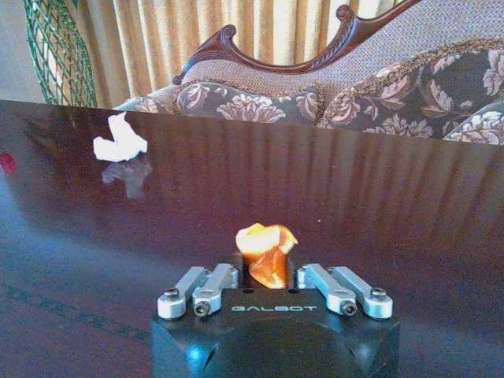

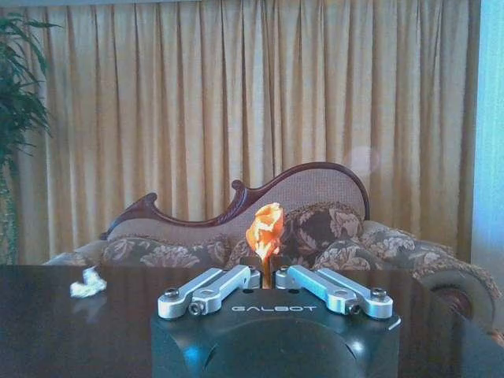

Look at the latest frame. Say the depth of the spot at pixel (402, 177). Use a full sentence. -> Along the camera's viewing axis, the spot at pixel (402, 177) is 240.2 cm out.
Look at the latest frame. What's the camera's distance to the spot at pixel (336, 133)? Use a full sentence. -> The distance from the camera to the spot at pixel (336, 133) is 240.6 cm.
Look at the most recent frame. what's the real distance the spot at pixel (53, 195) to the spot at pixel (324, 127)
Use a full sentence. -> From the spot at pixel (53, 195) to the spot at pixel (324, 127) it is 224.6 cm.
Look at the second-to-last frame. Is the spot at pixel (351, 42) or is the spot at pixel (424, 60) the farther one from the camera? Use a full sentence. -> Depth comparison of the spot at pixel (351, 42) and the spot at pixel (424, 60): the farther is the spot at pixel (351, 42).
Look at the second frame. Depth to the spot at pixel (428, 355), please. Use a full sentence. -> Seen from the camera, the spot at pixel (428, 355) lies at a depth of 41.0 cm.
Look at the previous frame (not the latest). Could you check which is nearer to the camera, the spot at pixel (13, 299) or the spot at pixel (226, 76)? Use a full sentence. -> Looking at the spot at pixel (13, 299) and the spot at pixel (226, 76), what sits nearer the lens is the spot at pixel (13, 299).
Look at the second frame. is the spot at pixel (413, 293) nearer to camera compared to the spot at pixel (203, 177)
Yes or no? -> yes
